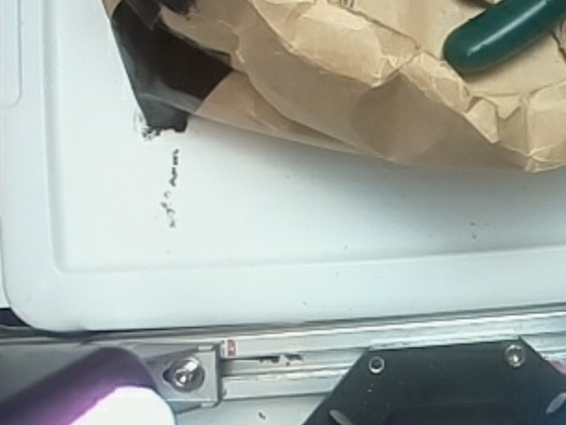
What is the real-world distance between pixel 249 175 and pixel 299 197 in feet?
0.09

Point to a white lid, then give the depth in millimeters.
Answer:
(425, 234), 278 millimeters

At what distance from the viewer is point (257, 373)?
0.29 m

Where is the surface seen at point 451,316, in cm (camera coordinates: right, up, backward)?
(7.7, -4.8, -27.8)

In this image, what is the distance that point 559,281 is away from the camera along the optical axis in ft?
0.88

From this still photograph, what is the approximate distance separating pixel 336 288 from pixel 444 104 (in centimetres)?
13.2

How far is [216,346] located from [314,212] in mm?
77

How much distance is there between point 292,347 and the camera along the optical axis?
0.950 feet

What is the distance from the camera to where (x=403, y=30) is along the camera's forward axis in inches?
10.83

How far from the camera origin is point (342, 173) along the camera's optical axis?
0.933 ft

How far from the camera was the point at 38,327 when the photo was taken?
31.3cm

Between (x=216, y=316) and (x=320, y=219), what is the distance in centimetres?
6.6

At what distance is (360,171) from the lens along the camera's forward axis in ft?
0.93

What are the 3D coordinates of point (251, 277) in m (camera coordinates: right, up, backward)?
(-0.015, -0.030, -0.292)

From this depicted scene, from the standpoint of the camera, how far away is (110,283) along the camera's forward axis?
30.3cm
